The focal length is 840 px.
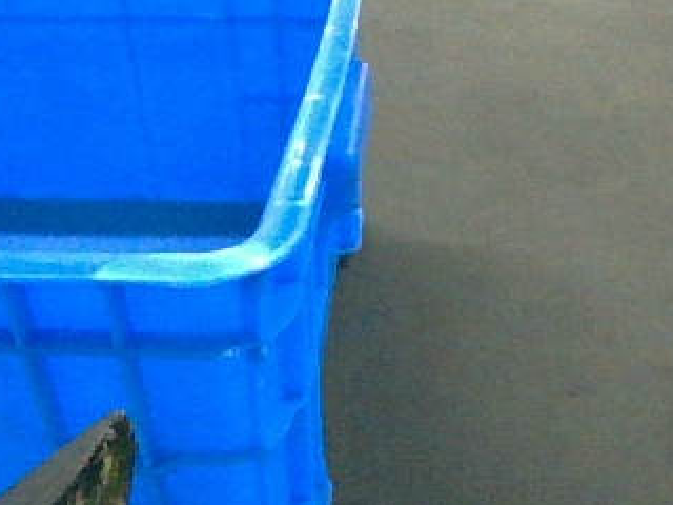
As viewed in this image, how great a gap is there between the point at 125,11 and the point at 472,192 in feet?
0.890

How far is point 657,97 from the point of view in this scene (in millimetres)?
789

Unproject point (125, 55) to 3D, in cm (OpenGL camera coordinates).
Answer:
(-12.9, 12.1, -52.7)

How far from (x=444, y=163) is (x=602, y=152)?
0.441 ft

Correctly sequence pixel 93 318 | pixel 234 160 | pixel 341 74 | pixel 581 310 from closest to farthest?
pixel 93 318 → pixel 341 74 → pixel 581 310 → pixel 234 160

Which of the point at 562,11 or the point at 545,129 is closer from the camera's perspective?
the point at 545,129

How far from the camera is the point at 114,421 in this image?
3.98 inches

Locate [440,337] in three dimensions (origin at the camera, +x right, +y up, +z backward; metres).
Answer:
(0.058, -0.047, -0.467)

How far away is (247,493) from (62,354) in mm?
79

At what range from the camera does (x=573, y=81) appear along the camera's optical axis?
2.724ft

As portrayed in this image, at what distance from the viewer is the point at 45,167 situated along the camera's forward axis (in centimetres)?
57.3

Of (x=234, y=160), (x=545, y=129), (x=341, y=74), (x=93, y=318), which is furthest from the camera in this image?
(x=545, y=129)

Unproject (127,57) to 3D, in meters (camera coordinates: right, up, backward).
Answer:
(-0.128, 0.120, -0.527)

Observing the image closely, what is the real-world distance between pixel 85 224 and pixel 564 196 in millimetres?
336

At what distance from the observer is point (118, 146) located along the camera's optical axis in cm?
55.9

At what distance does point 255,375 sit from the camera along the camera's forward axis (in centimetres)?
25.6

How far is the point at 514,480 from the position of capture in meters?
0.377

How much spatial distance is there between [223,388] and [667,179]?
0.488 meters

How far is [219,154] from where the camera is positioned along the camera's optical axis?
0.556 meters

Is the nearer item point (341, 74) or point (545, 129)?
point (341, 74)

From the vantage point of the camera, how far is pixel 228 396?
0.260 metres

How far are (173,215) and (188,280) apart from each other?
0.345 meters

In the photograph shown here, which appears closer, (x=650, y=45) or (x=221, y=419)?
(x=221, y=419)
